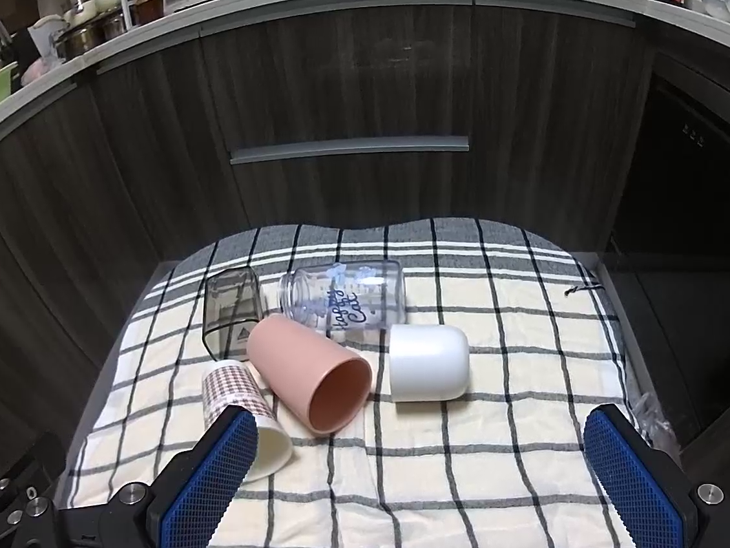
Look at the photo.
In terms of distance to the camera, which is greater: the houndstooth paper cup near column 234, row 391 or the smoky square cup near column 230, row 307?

smoky square cup

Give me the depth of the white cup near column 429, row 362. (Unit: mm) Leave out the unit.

316

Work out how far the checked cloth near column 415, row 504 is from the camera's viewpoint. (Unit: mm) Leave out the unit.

285

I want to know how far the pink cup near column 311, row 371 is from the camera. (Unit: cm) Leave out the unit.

30

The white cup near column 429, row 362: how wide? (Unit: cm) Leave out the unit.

7

